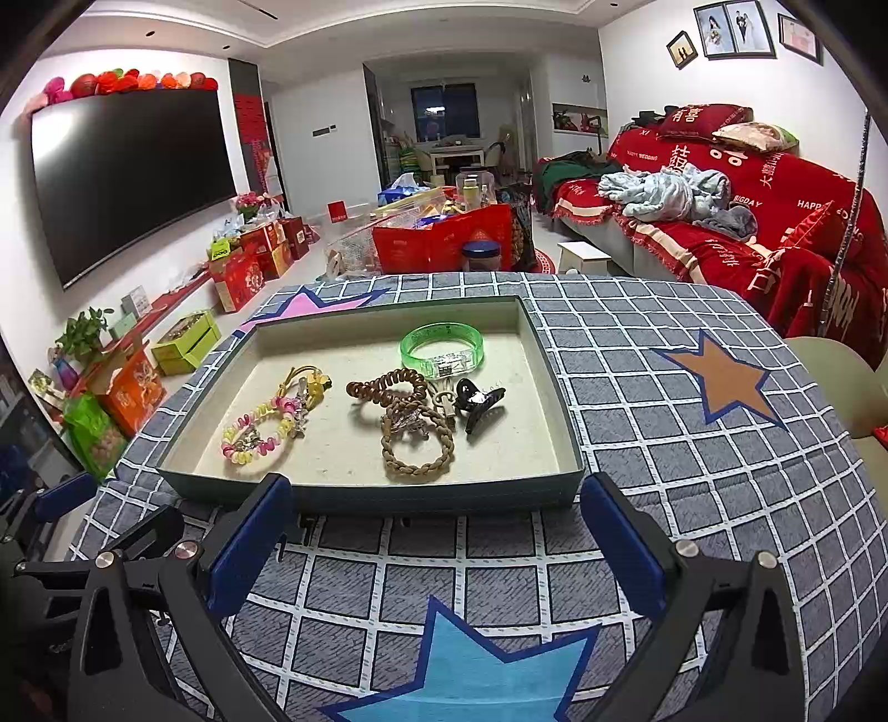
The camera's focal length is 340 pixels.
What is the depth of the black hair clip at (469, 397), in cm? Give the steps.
Real span ≈ 2.7 cm
Endpoints: (456, 386), (486, 412)
Apparent span = √((486 - 456)² + (412 - 386)²) = 40 px
Distance = focal length × real span / apparent span = 340 × 2.7 / 40 = 23.0 cm
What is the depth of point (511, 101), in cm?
406.8
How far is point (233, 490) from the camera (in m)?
0.180
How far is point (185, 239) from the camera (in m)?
1.841
